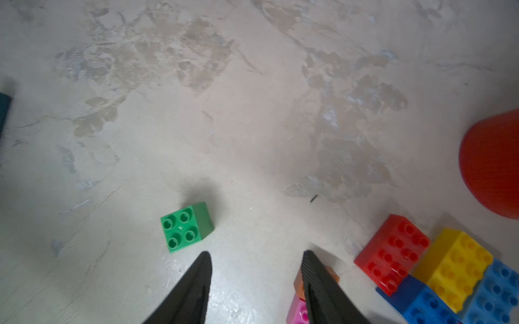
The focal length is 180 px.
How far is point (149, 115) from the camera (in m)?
0.227
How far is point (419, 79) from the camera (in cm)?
21.8
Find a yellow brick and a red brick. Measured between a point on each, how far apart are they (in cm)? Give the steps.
Yellow brick: pixel (455, 266), depth ≈ 16.9 cm
Red brick: pixel (393, 252), depth ≈ 17.4 cm
Offset across the image ≈ 5.5 cm
Depth offset = 17.4 − 16.9 = 0.5 cm
Distance = √(offset across the image² + depth offset²) = √(5.5² + 0.5²) = 5.5 cm
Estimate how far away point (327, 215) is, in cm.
20.2
